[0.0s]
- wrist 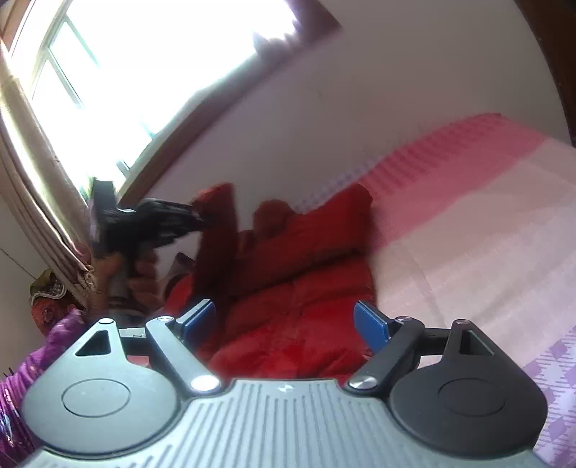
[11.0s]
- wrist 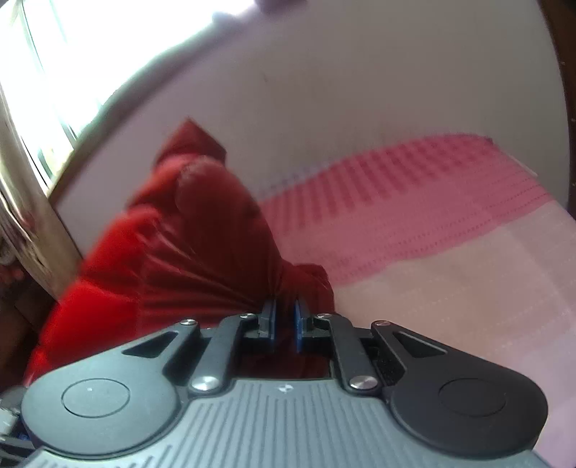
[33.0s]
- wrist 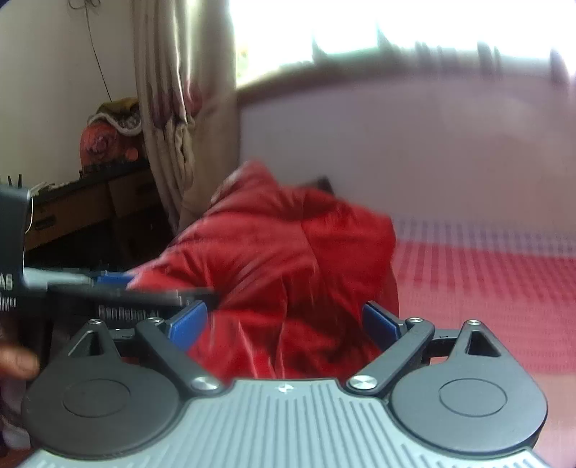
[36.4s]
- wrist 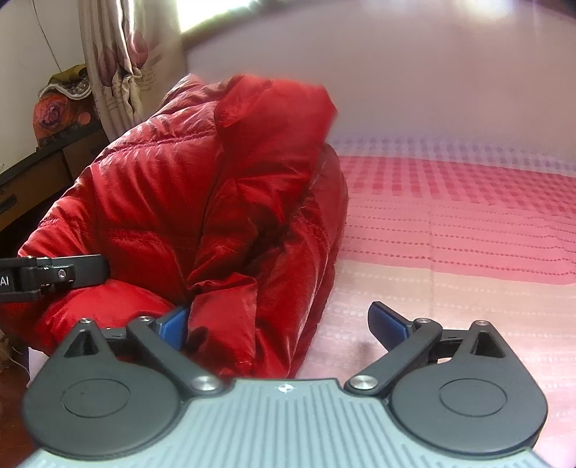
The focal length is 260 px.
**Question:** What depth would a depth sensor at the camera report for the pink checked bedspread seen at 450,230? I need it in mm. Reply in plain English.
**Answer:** Maybe 230 mm.

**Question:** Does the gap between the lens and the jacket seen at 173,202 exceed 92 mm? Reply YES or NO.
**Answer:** YES

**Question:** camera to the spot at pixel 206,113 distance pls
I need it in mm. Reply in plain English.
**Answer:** Estimated at 175 mm.

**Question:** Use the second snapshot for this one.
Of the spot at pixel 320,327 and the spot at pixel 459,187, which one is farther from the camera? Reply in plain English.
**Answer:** The spot at pixel 459,187, it's more distant.

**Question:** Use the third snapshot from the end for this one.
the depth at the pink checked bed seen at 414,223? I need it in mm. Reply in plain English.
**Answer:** I'd say 273 mm.

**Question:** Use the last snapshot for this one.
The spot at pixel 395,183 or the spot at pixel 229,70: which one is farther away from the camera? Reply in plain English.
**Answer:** I think the spot at pixel 229,70.

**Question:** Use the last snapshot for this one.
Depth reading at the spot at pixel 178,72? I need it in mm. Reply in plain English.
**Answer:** Around 631 mm.

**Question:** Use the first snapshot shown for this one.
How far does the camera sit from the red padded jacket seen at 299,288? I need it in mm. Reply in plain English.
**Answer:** About 360 mm from the camera.

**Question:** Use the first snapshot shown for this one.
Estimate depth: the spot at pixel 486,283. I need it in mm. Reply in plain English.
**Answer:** It's 197 mm away.

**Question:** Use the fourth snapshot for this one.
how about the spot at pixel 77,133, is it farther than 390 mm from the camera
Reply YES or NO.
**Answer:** YES

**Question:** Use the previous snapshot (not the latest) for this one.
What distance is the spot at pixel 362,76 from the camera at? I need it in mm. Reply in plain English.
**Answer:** The depth is 497 mm.

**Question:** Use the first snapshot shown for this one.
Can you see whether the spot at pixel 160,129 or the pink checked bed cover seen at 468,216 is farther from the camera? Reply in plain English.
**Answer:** The spot at pixel 160,129 sits farther back.

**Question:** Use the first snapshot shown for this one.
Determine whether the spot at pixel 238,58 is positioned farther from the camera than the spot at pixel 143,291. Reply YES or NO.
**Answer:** YES

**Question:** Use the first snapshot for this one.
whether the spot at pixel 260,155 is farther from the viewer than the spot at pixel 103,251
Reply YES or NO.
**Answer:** YES

